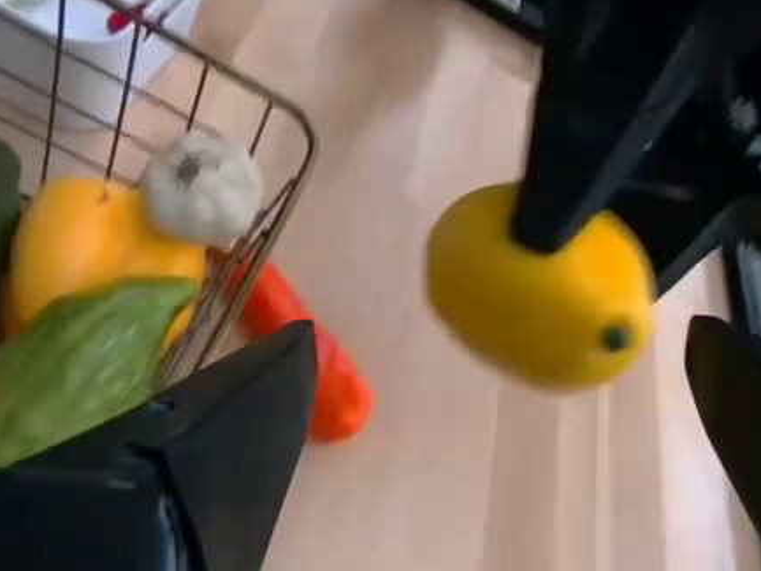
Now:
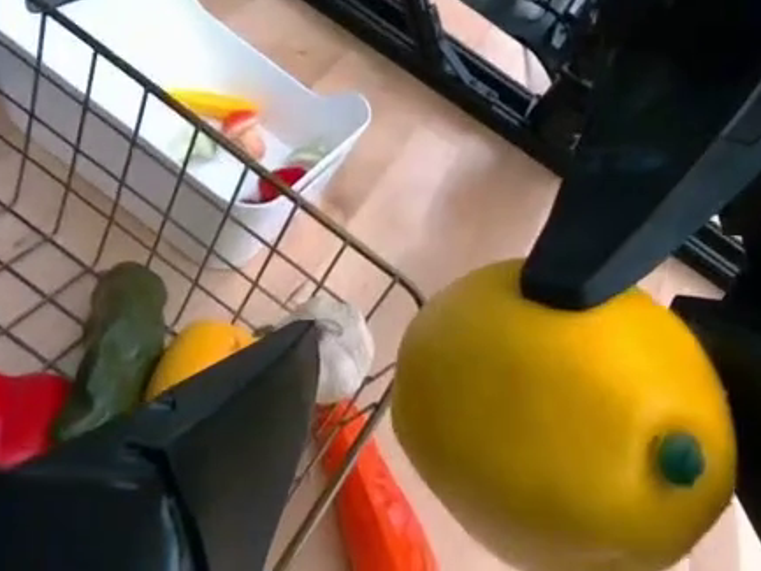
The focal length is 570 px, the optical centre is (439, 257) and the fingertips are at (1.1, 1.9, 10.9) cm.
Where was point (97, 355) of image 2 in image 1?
out of view
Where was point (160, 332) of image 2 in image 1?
[15, 199]
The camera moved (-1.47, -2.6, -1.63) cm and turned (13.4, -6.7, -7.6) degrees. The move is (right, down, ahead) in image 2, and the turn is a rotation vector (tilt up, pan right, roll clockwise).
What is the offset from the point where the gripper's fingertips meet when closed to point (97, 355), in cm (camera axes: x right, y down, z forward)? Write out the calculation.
Match in image 1: out of view, so can't triangulate
Estimated depth ≈ 23.6 cm
Right of the camera = (x - centre x) × depth / focal length = (97 - 439) × 23.6 / 570 = -14.2 cm
Down from the camera = (y - centre y) × depth / focal length = (355 - 257) × 23.6 / 570 = 4.1 cm
From the fingertips = (right, down, depth) - fingertips = (-14.2, 4.1, 23.6) - (1.1, 1.9, 10.9) = (-15.3, 2.2, 12.7) cm
Would the fingertips close on that exact spot? no
